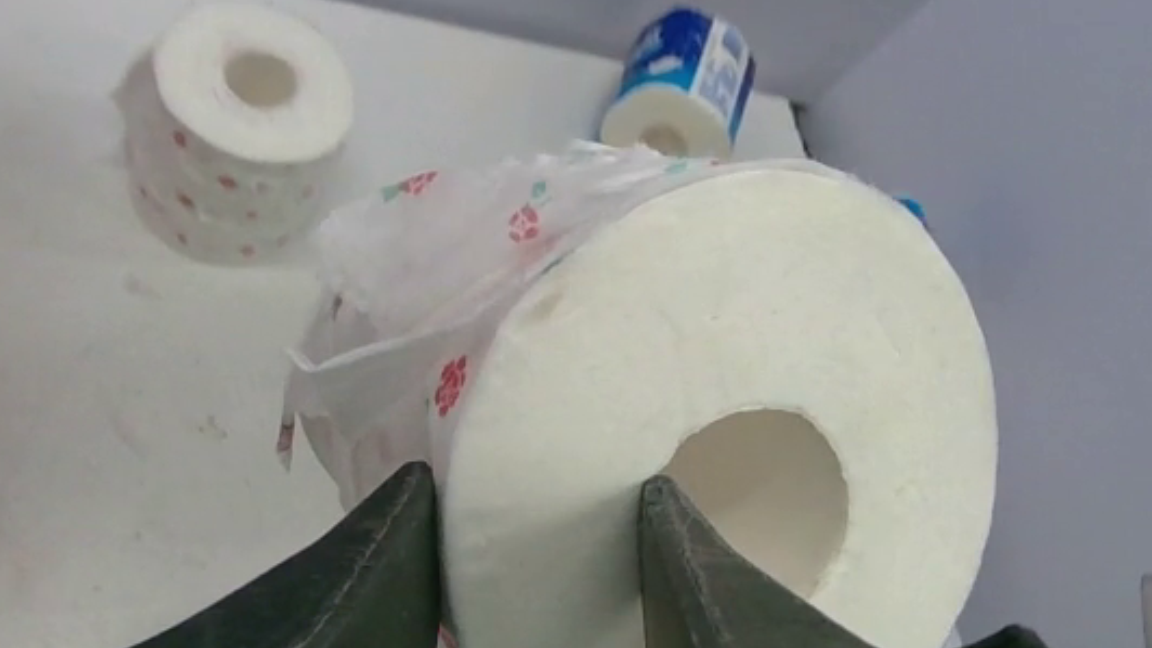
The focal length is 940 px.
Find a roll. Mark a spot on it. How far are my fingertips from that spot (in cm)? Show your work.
Where the fingertips would meet: pixel (542, 491), depth ≈ 14.9 cm
Roll: pixel (685, 85), depth ≈ 72.8 cm
Ahead = object depth − fingertip depth = 72.8 − 14.9 = 57.9 cm
Right of the fingertips ≈ 9.1 cm
Down from the fingertips ≈ -24.9 cm
Distance = √(ahead² + right² + down²) = √(57.9² + 9.1² + (-24.9)²) = 63.7 cm
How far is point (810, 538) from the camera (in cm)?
16.5
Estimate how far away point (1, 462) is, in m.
0.489
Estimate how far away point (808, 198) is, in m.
0.142
